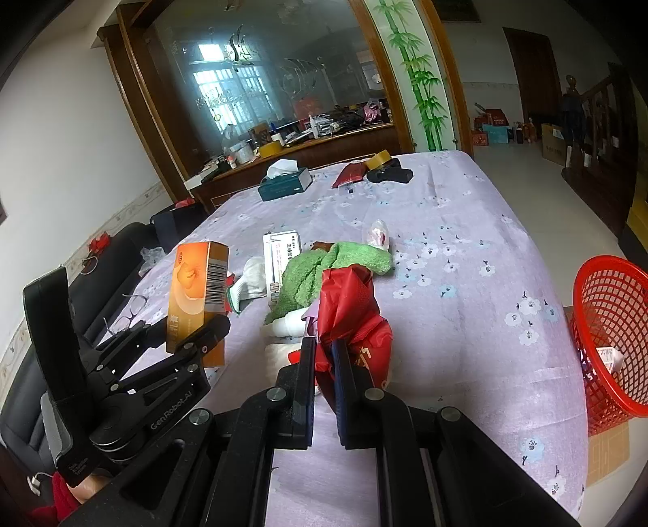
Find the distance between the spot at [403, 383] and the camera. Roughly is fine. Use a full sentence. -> From where the picture was taken, the spot at [403, 383] is about 197 millimetres away.
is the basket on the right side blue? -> no, the basket on the right is red.
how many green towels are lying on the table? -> there is one green towel on the table.
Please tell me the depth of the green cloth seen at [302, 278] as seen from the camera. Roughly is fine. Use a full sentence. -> The distance from the camera to the green cloth seen at [302, 278] comes out to 272 millimetres.
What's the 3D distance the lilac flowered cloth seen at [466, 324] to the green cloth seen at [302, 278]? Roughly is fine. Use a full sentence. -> Between the lilac flowered cloth seen at [466, 324] and the green cloth seen at [302, 278], the distance is 180 millimetres.
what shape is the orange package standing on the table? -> a tall rectangular box
